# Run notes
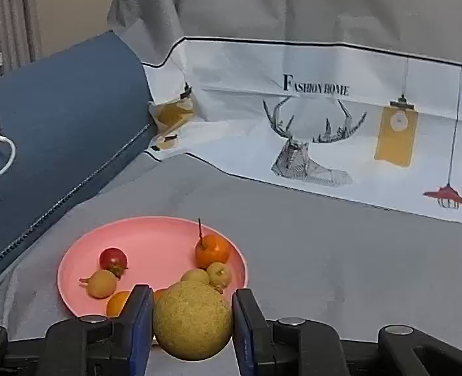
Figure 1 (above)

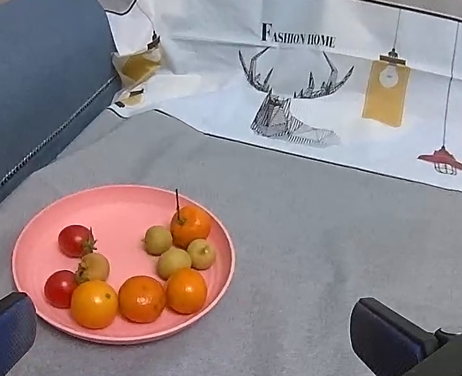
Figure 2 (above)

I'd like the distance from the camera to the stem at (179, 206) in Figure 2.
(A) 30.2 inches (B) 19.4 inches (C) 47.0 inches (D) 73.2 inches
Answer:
B
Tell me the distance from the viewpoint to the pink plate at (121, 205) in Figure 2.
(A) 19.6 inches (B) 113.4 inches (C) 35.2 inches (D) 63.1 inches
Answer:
A
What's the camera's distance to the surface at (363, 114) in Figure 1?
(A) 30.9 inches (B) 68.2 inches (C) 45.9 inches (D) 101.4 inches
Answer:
A
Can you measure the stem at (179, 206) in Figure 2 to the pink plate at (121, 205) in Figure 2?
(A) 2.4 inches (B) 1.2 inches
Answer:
A
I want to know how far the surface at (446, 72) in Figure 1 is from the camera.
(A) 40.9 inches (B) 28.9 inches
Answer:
B
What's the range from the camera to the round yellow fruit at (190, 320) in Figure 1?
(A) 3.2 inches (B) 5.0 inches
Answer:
B
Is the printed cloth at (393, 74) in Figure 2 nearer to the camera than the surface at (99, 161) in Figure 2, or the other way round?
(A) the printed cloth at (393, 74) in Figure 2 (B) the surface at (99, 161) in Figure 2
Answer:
B
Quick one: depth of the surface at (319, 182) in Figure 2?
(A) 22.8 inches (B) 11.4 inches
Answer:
A
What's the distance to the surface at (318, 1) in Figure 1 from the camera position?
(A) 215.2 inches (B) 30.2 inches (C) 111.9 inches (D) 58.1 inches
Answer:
B
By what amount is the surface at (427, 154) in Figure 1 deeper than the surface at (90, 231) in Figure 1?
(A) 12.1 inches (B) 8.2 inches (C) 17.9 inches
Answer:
B
